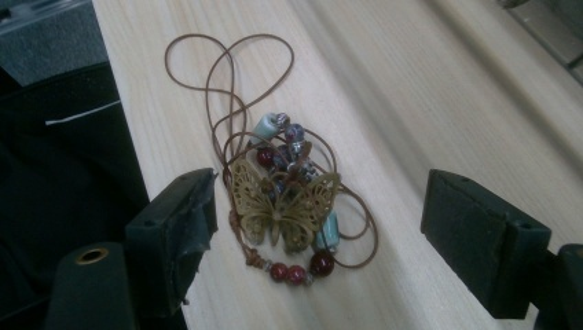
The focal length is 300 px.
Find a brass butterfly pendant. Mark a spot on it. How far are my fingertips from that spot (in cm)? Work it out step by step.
Where the fingertips would meet: at (314, 187), depth ≈ 11.2 cm
Brass butterfly pendant: at (292, 212), depth ≈ 12.3 cm
Ahead = object depth - fingertip depth = 12.3 - 11.2 = 1.1 cm
Right of the fingertips ≈ -0.8 cm
Down from the fingertips ≈ 1.1 cm
Straight-line distance = √(ahead² + right² + down²) = √(1.1² + (-0.8)² + 1.1²) = 1.7 cm
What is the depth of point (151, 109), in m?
0.153
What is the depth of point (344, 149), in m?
0.142
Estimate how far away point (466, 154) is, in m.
0.138
